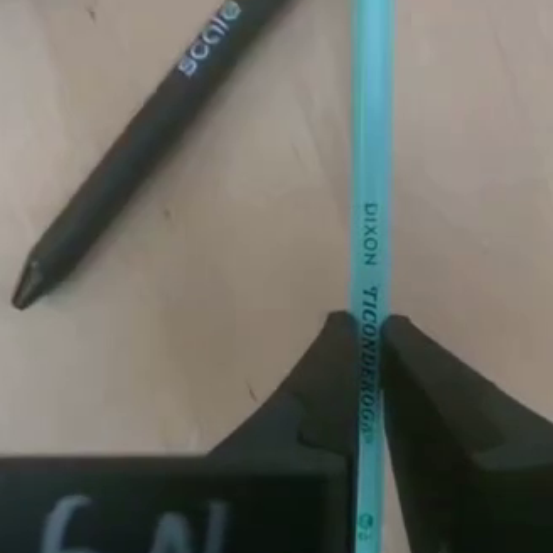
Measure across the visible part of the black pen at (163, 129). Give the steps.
Physical size ~ 1.0 cm
Opposite edges: (139, 111), (178, 141)
Apparent size = sqrt((178 - 139)**2 + (141 - 111)**2) = 49 px
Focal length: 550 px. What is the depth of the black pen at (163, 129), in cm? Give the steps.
Distance from the camera = focal length * physical size / apparent size = 550 * 1.0 / 49 = 11.2 cm
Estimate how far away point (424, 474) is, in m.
0.080
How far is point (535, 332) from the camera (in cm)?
12.9
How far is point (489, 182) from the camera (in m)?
0.126
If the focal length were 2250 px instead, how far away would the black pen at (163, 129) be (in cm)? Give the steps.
Distance from the camera = focal length * physical size / apparent size = 2250 * 1.0 / 49 = 45.9 cm
